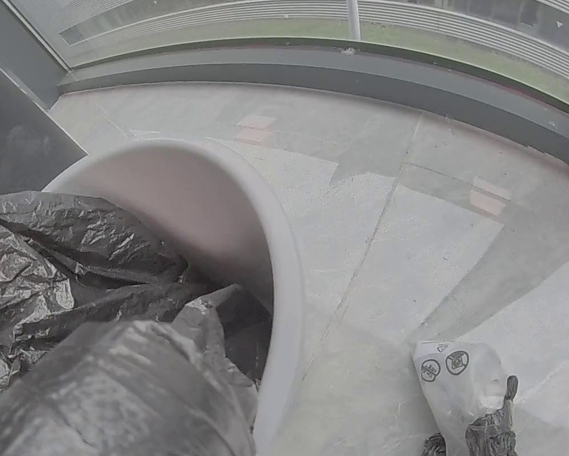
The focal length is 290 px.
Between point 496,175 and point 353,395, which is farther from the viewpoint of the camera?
point 496,175

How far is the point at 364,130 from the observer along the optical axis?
0.482 m

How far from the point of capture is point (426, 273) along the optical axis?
345 millimetres

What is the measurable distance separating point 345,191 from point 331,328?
0.194 metres

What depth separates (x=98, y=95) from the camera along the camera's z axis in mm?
788

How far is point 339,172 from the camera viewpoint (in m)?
0.444

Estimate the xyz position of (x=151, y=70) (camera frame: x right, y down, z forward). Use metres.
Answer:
(-0.313, -0.412, 0.680)

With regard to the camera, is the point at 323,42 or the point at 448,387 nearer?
the point at 448,387

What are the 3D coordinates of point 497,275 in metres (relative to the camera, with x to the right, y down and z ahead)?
(0.262, 0.044, 0.325)

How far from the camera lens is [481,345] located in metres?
0.237

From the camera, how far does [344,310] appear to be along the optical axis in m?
0.339

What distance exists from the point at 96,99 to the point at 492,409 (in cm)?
107.9

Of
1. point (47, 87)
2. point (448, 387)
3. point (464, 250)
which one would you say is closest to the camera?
point (448, 387)

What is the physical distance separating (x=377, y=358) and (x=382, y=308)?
59mm

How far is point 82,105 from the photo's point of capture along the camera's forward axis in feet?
2.602

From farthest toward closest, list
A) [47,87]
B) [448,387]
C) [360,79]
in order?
[47,87]
[360,79]
[448,387]

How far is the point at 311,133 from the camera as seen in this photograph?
0.496 m

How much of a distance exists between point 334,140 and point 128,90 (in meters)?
0.611

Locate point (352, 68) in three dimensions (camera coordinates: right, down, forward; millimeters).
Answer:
(120, -274, 498)

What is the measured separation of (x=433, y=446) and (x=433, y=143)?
1.343 feet

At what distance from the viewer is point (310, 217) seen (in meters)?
0.413

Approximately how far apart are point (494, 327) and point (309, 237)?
0.252 m
